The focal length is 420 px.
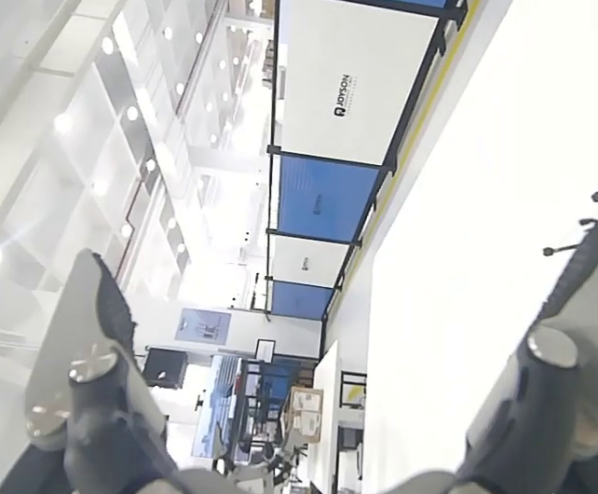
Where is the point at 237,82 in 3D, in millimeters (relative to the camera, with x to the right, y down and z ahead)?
(-665, -1865, 4691)

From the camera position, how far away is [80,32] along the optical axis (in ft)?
11.206

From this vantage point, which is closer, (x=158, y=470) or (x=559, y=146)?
(x=158, y=470)

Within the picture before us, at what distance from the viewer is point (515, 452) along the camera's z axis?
6.4 centimetres

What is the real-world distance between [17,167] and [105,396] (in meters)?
3.604

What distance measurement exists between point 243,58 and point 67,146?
6.665 feet

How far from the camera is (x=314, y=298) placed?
4.696 metres

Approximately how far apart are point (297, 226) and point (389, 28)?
6.741 ft

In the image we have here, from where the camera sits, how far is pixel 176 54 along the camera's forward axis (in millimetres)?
4553

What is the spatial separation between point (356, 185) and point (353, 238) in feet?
2.360

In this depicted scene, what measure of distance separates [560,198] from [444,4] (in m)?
1.854

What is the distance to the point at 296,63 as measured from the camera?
2.349 meters

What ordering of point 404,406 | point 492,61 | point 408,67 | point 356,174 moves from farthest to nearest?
point 356,174, point 408,67, point 404,406, point 492,61

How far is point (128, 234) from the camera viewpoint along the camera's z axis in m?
4.946

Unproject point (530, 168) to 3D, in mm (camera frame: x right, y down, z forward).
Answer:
(212, -72, 350)

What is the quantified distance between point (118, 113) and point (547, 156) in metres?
4.718

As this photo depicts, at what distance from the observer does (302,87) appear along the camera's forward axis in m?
2.495

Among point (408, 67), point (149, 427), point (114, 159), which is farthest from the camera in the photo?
point (114, 159)

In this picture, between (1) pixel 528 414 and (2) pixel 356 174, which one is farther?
(2) pixel 356 174

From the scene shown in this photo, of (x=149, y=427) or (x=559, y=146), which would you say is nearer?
(x=149, y=427)

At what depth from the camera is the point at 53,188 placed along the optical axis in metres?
3.784

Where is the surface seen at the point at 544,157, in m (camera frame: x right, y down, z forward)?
(0.212, -0.077, 0.328)

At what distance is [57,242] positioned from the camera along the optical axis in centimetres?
394.3
